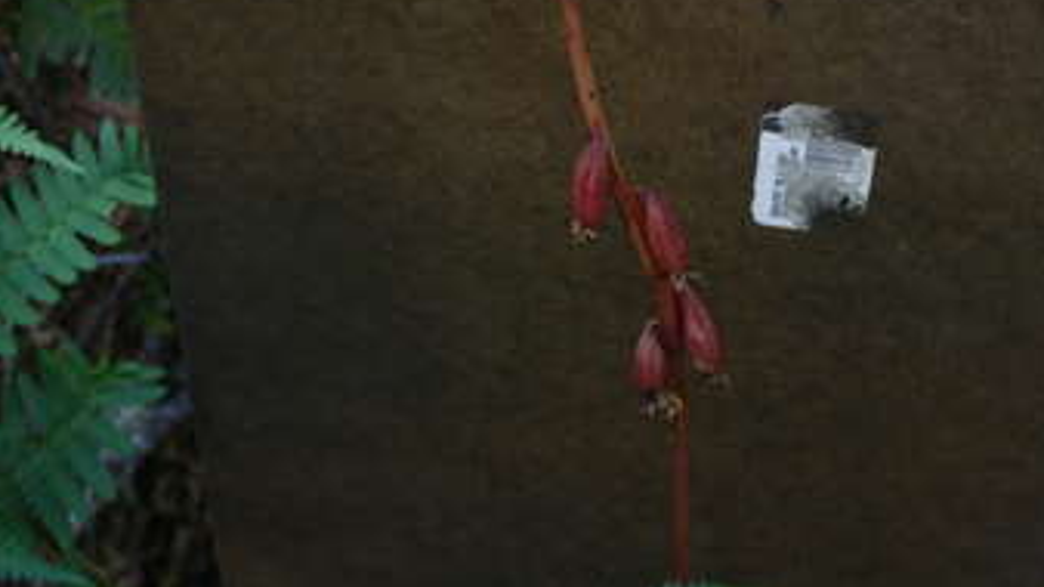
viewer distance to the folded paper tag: 0.537m
